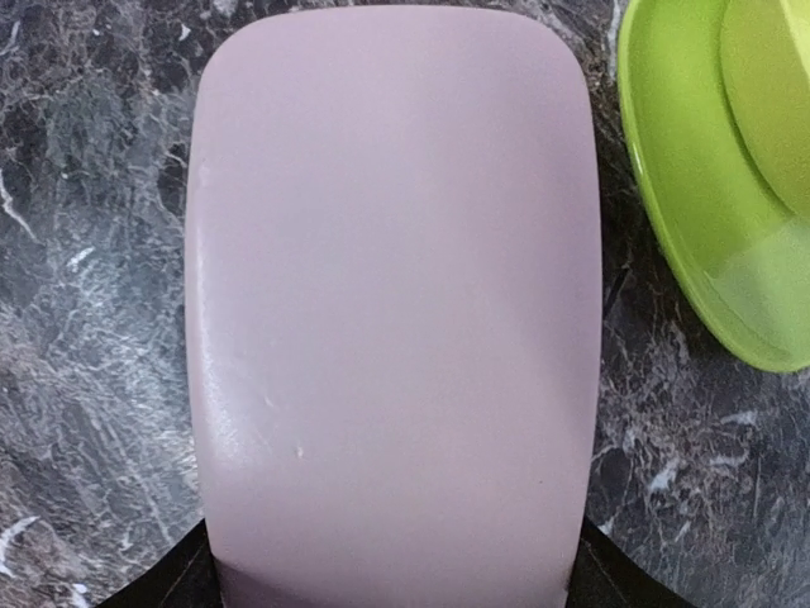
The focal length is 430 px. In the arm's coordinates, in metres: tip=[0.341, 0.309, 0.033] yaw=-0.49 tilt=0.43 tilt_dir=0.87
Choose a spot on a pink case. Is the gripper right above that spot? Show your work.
Pink case: at (395, 279)
Spot straight below the gripper: (394, 525)
Error right in the image ≈ -0.002 m
Error up in the image ≈ 0.057 m
Image right, in the arm's axes = (cos(yaw), sin(yaw)) = (cos(-0.49), sin(-0.49)) = (0.882, -0.471)
Image up, in the arm's axes = (-sin(yaw), cos(yaw)) = (0.471, 0.882)
Move = error right × image right + error up × image up = -0.002 × (0.882, -0.471) + 0.057 × (0.471, 0.882) = (0.025, 0.051) m
New position = tip + move = (0.341, 0.309) + (0.025, 0.051) = (0.366, 0.360) m
Length of the move = √(0.025² + 0.051²) = 0.057 m
Lined up (within 0.02 m)? 0.057 ≥ 0.02, so no
